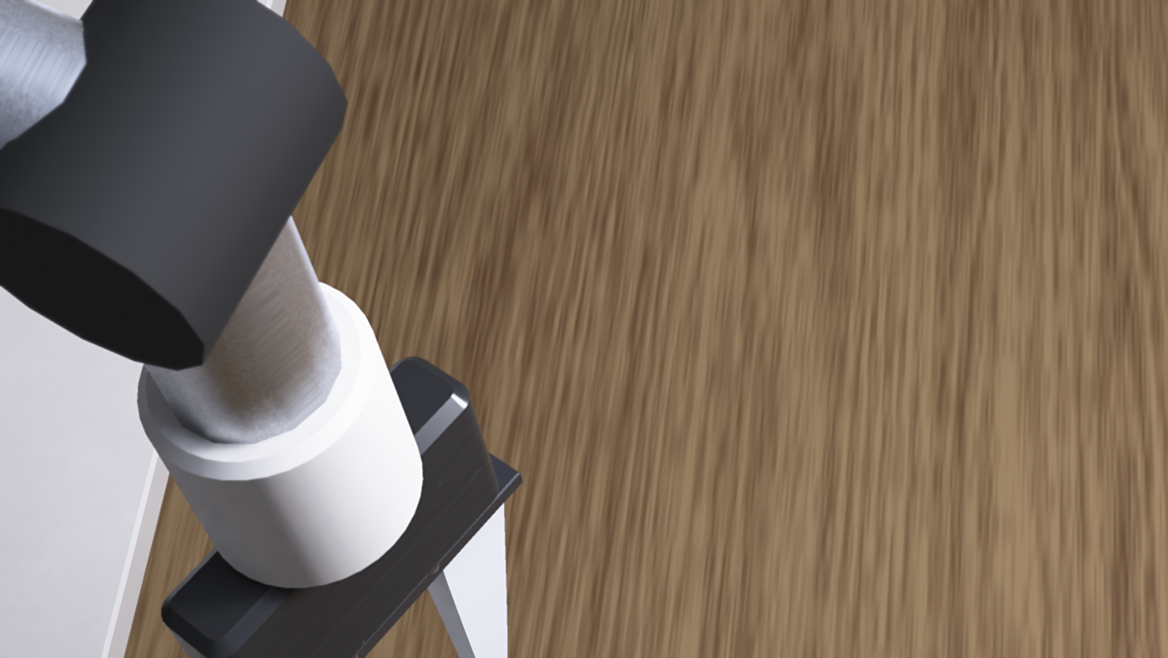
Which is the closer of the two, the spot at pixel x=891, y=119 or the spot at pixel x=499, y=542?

the spot at pixel x=499, y=542

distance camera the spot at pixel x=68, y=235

about 0.31 m

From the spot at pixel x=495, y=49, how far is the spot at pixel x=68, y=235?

about 1.30 m

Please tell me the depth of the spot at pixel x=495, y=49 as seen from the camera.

about 1.59 m

